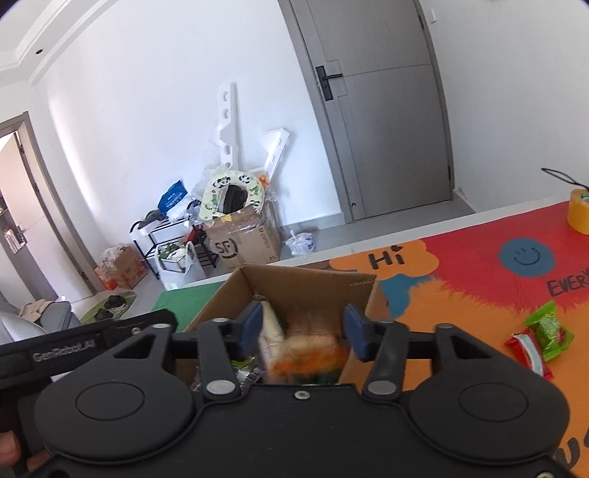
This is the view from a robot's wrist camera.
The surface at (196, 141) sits 172.6 cm from the camera.
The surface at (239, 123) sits 166.1 cm from the camera.
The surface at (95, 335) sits 10.3 cm from the camera.
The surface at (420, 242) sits 41.5 cm from the camera.
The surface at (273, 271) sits 28.3 cm from the camera.
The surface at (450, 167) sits 173.1 cm from the camera.
